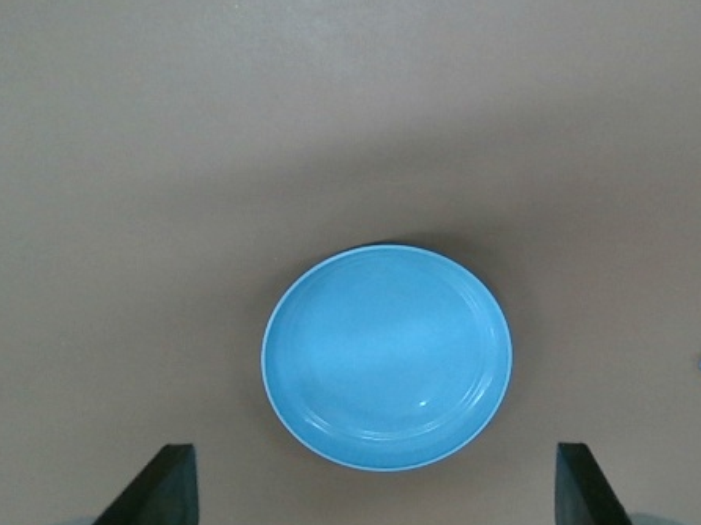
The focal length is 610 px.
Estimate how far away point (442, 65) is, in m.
0.450
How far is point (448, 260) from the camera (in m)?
0.461
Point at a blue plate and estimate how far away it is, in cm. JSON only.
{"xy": [389, 354], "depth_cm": 50.1}
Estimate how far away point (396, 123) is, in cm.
45.9
